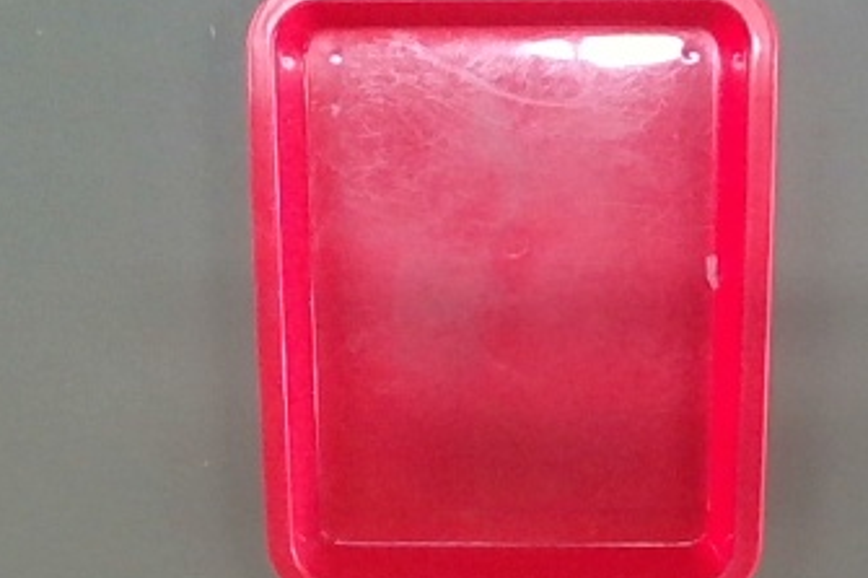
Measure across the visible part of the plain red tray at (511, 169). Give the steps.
Real size ~ 26.7 cm
Opposite edges: (257, 291), (768, 291)
Size in the image = 768 - 257 = 511 px
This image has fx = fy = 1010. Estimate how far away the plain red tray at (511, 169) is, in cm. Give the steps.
Depth = focal length * real size / size in the image = 1010 * 26.7 / 511 = 52.8 cm
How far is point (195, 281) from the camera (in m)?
0.551
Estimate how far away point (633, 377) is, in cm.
55.4
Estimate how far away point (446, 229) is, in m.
0.543
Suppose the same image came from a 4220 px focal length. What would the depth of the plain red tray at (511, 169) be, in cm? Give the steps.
Depth = focal length * real size / size in the image = 4220 * 26.7 / 511 = 220.5 cm
